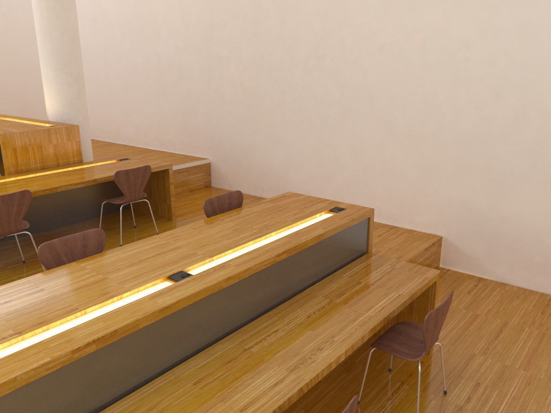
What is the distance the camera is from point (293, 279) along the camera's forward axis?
285 centimetres

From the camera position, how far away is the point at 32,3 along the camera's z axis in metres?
5.11

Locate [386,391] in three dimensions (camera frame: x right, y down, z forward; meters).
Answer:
(0.67, 1.11, 2.98)

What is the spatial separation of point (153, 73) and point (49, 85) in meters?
1.80

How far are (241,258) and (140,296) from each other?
1.91 ft

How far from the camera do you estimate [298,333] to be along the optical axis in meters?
2.47

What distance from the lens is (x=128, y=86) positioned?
23.8 feet

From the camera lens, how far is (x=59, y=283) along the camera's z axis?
2.32 m

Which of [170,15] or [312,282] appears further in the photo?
[170,15]

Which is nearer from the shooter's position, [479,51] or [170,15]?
[479,51]

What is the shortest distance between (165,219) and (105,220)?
0.62 m

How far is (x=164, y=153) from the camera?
683 centimetres

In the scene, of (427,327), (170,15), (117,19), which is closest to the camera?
(427,327)

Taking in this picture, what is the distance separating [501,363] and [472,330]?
1.36ft

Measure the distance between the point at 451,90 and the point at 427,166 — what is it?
28.2 inches

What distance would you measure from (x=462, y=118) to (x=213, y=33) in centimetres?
319

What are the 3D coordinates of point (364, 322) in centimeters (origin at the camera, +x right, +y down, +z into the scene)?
(46, 61, 257)

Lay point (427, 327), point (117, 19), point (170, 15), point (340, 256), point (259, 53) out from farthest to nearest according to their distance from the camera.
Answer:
point (117, 19) > point (170, 15) > point (259, 53) > point (340, 256) > point (427, 327)

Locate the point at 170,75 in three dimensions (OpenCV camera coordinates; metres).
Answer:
(-1.40, -1.76, 6.62)

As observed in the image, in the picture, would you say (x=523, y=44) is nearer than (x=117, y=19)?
Yes

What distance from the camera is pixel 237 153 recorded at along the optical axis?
20.2 ft

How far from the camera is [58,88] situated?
5277 mm

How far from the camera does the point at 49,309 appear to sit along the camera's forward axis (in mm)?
2073
